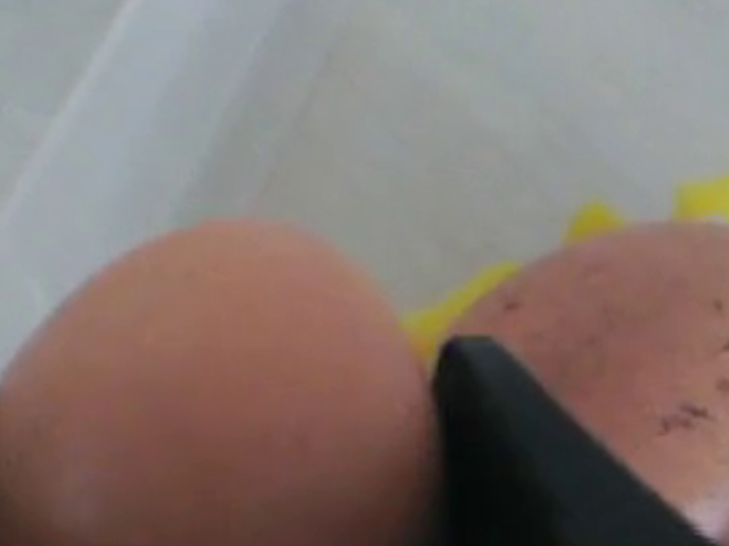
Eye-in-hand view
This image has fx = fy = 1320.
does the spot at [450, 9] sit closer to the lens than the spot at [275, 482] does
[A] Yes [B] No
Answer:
B
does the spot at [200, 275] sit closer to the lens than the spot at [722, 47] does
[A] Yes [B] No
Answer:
A
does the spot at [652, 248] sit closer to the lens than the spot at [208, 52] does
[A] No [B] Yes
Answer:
B
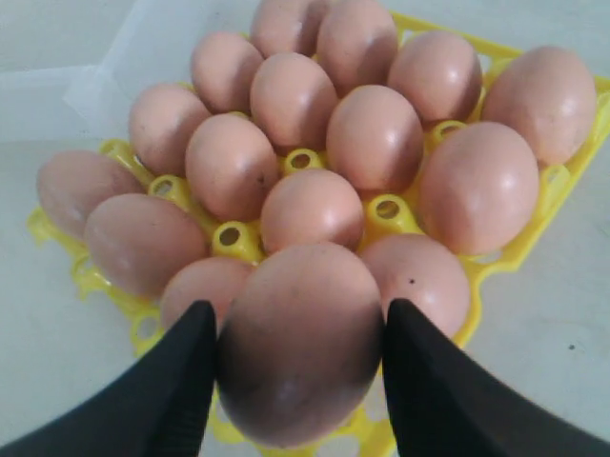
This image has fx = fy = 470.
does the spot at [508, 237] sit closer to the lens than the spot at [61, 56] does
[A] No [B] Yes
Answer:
B
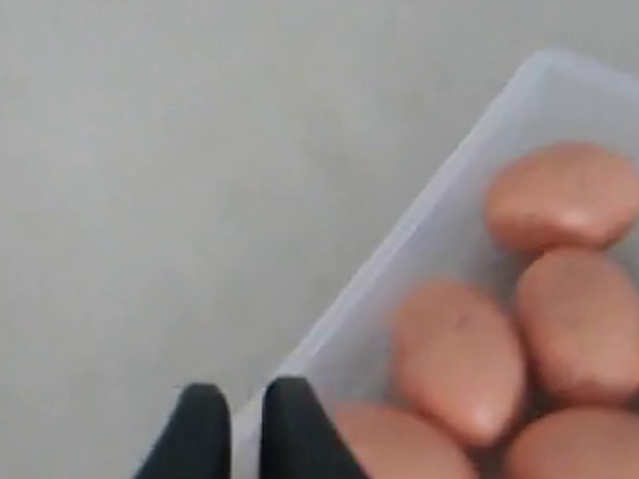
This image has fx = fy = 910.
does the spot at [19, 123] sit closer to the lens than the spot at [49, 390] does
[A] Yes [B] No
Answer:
B
